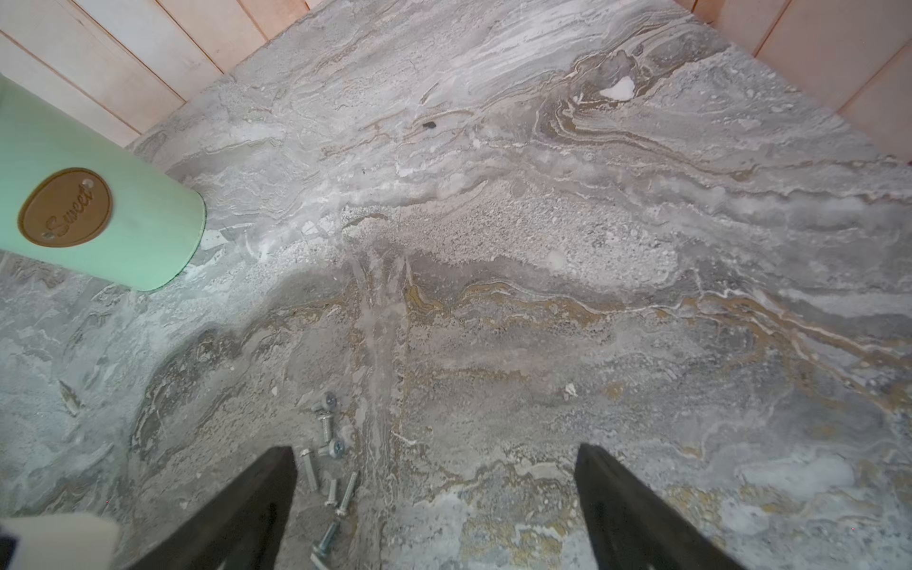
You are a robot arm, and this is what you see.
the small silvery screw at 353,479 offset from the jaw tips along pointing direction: 0.060m.
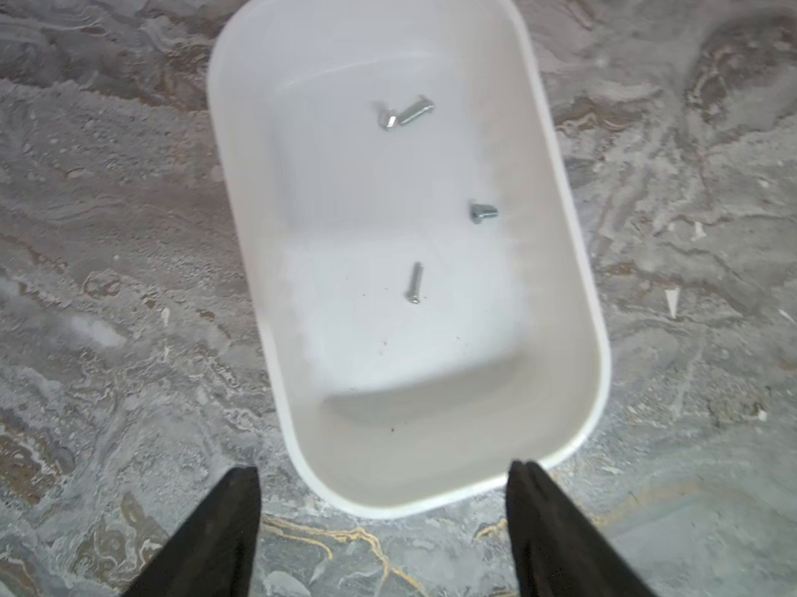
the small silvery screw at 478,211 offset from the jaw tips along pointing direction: 0.176m.
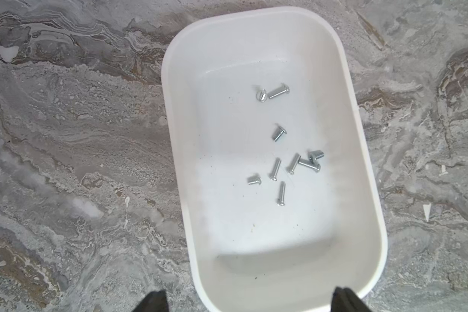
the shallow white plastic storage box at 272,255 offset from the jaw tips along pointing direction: 0.125m.
